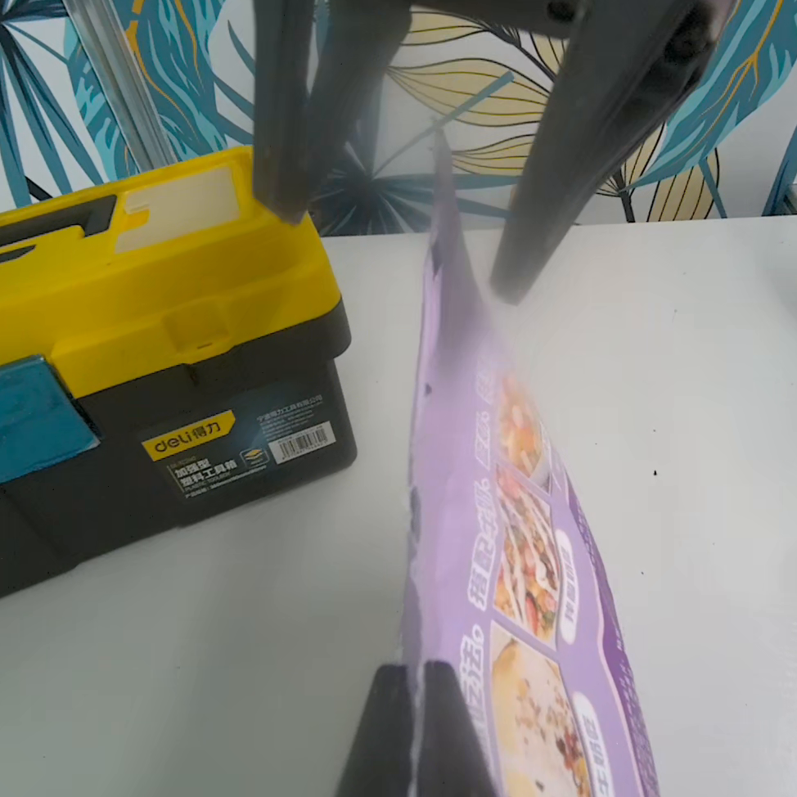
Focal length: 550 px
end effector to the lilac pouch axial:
0.039 m.
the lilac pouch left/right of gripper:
Right.
